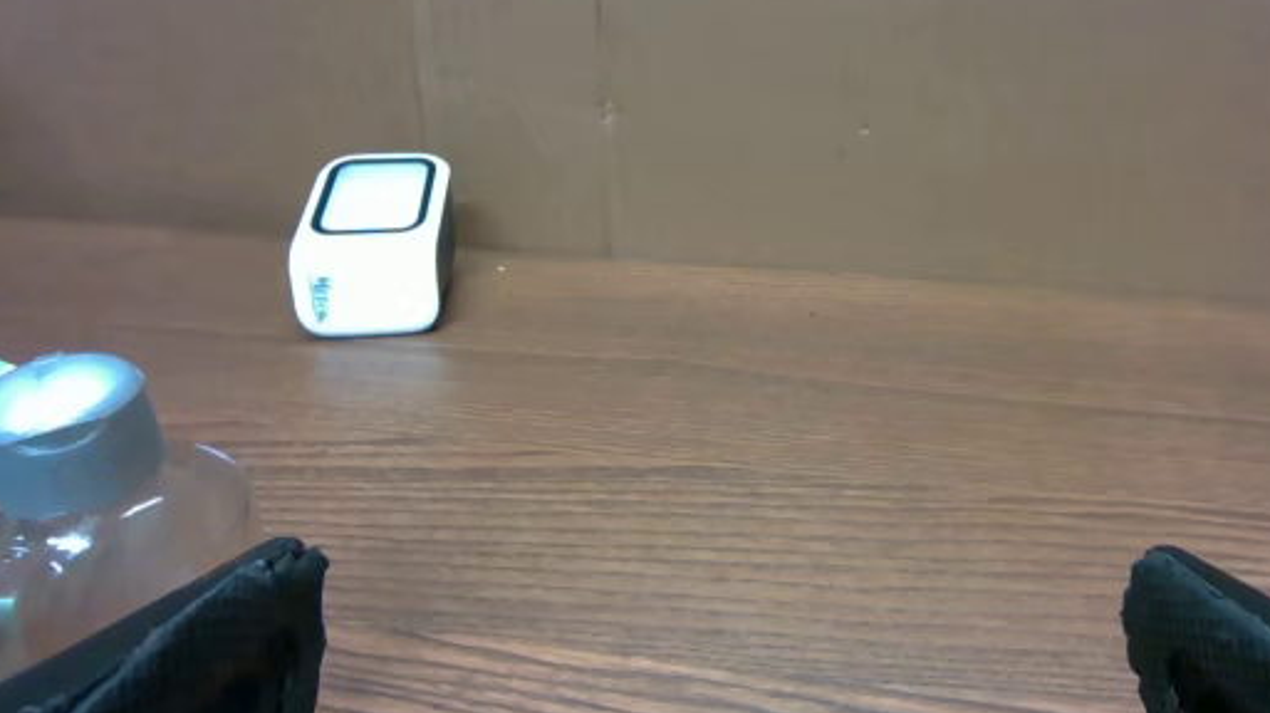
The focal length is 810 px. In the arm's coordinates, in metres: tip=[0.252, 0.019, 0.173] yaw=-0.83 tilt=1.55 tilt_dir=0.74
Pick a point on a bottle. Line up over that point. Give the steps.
Bottle: at (125, 511)
Where the gripper would land: below the picture
Offset right in the picture ≈ -0.137 m
Offset up in the picture ≈ 0.067 m
Picture right, in the arm's axes = (cos(yaw), sin(yaw)) = (cos(-0.83), sin(-0.83)) = (0.675, -0.738)
Picture up, in the arm's axes = (-sin(yaw), cos(yaw)) = (0.738, 0.675)
Move = offset right × picture right + offset up × picture up = -0.137 × (0.675, -0.738) + 0.067 × (0.738, 0.675) = (-0.043, 0.146) m
Goal = tip + move = (0.252, 0.019) + (-0.043, 0.146) = (0.209, 0.165) m
Length of the move = √((-0.043)² + 0.146²) = 0.152 m
Lined up already (within 0.02 m)? 0.152 ≥ 0.02, so no
